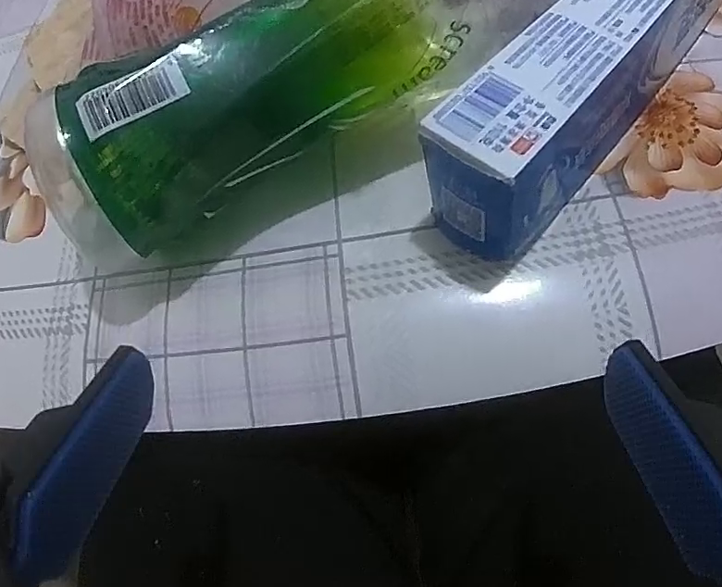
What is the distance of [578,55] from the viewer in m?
0.161

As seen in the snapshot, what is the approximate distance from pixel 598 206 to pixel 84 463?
0.589 ft

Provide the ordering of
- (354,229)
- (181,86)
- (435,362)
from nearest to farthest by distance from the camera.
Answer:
(181,86) → (435,362) → (354,229)

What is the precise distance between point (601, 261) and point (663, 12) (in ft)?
0.309

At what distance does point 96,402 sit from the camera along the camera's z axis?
91 mm

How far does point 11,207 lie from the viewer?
0.237m

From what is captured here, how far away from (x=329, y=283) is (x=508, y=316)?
6.2 cm

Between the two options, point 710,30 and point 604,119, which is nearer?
point 604,119

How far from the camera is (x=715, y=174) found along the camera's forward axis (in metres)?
0.188

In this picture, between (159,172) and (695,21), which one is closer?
(159,172)

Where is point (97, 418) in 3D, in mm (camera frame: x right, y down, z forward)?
(-45, 23, 89)

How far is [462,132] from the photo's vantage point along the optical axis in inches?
6.14

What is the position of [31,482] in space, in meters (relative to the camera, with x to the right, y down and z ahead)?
(-0.047, 0.029, 0.069)

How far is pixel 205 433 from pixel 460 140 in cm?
12.9

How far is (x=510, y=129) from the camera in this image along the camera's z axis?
0.153 meters

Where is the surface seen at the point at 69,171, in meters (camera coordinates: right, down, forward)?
(-0.089, -0.034, 0.155)

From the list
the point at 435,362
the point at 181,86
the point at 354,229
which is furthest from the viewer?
the point at 354,229

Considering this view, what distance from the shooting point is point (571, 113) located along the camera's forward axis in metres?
0.152

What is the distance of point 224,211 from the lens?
0.215 m

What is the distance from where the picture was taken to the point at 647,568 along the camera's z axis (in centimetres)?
16.5

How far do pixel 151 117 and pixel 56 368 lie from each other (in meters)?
0.108

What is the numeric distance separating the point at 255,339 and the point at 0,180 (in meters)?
0.172
